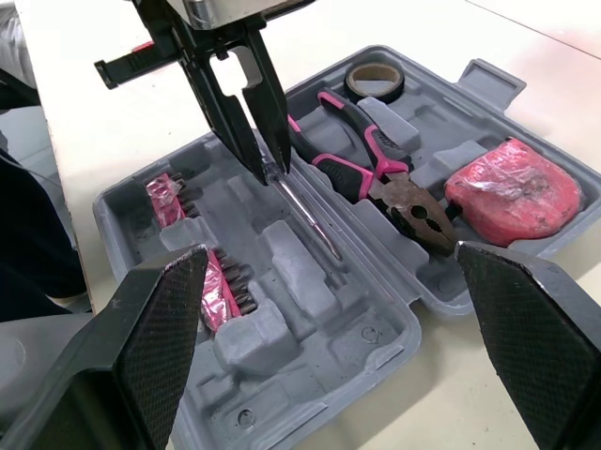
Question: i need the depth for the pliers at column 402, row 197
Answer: around 20.5cm

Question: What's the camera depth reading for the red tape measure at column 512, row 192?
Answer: around 18.9cm

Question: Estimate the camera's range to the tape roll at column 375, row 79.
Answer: around 27.6cm

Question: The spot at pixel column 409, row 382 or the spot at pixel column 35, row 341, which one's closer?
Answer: the spot at pixel column 409, row 382

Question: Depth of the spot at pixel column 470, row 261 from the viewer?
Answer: around 9.5cm

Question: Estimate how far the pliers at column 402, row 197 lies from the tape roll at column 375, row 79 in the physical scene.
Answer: around 11.9cm

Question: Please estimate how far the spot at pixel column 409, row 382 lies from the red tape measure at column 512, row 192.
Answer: around 11.0cm

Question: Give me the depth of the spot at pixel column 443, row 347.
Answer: around 17.0cm

